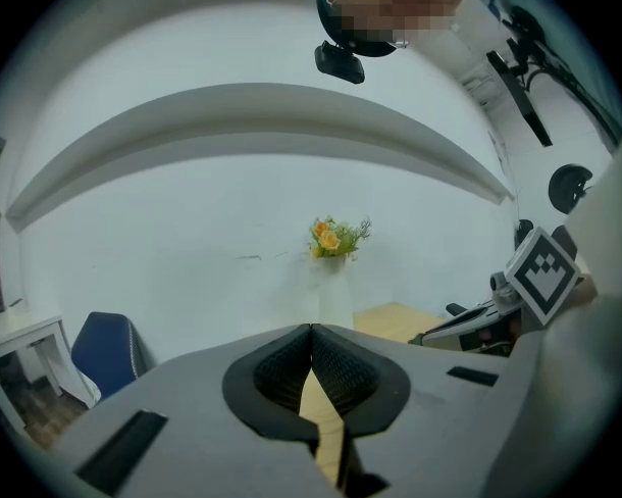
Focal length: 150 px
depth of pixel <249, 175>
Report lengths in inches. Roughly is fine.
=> The z-distance from the camera to pixel <249, 175> is 19 inches.
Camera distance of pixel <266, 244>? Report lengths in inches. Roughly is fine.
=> Relative to the camera, pixel <266, 244> sits at a depth of 20 inches.
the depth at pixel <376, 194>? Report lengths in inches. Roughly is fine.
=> In camera coordinates, pixel <376, 194> has a depth of 24 inches.
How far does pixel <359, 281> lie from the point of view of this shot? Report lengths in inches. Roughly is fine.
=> Judging by eye, pixel <359, 281> is 23 inches from the camera.
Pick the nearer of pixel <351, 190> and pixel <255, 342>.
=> Weighing pixel <351, 190> against pixel <255, 342> for camera distance, the nearer is pixel <255, 342>.
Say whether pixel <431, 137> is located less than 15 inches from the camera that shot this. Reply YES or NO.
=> NO
